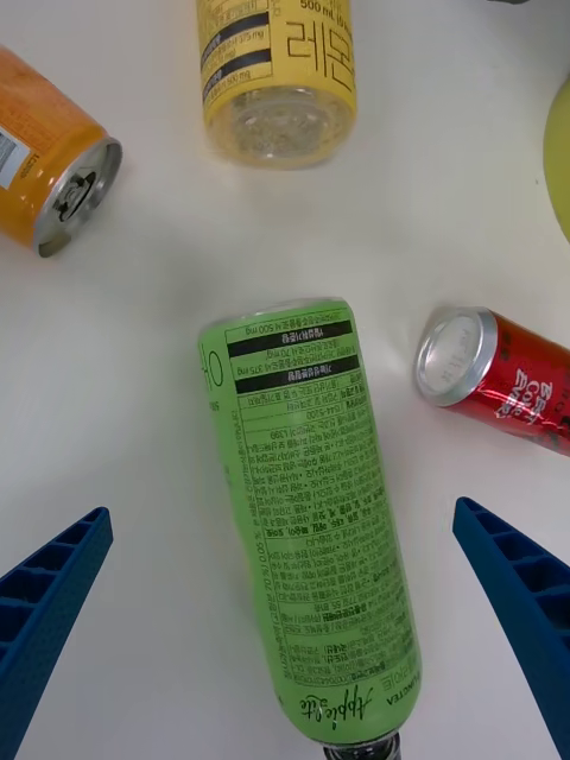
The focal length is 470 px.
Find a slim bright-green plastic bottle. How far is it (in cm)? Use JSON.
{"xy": [315, 521], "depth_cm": 16.0}
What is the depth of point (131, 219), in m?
0.20
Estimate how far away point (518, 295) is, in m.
0.28
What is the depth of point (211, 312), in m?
0.21
